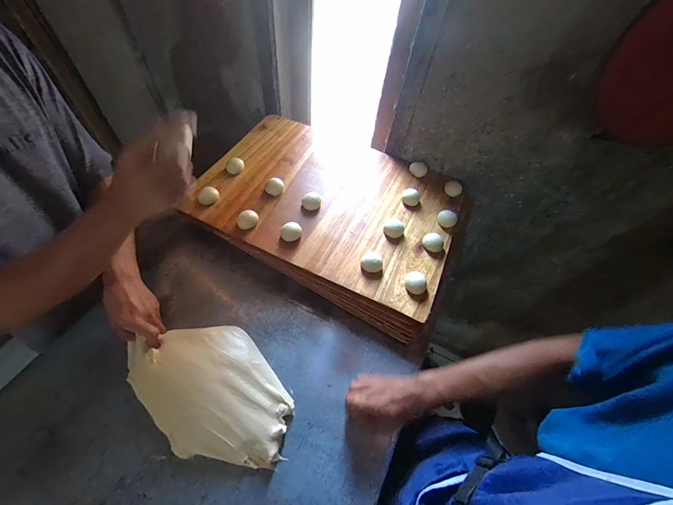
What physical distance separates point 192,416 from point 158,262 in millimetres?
340

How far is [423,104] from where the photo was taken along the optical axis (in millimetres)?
695

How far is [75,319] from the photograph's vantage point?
0.524 meters

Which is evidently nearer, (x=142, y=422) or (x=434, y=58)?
(x=142, y=422)

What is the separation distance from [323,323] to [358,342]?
0.081 metres

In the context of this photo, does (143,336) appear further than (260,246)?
No

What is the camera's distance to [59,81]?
3.733 feet

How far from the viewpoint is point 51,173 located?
0.492m

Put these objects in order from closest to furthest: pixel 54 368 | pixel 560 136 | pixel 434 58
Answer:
pixel 54 368 → pixel 560 136 → pixel 434 58

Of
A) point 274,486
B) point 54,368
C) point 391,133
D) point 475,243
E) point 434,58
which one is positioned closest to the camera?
point 274,486

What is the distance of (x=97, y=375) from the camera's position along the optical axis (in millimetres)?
502

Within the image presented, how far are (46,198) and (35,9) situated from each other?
1068 millimetres

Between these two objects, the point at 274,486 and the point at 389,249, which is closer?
the point at 274,486

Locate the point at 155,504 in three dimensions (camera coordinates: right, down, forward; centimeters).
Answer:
(-26.5, 36.7, 41.7)

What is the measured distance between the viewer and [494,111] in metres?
0.640

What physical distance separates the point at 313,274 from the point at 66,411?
1.529 feet

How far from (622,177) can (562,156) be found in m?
0.129

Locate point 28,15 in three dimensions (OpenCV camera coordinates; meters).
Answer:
(-1.074, -0.828, 0.998)

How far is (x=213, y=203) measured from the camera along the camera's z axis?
25.83 inches

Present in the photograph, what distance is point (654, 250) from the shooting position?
0.672 meters

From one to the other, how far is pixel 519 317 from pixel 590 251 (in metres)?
0.405

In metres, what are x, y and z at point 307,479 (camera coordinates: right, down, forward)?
(-0.046, 0.356, 0.451)

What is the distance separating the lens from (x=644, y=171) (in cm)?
55.4
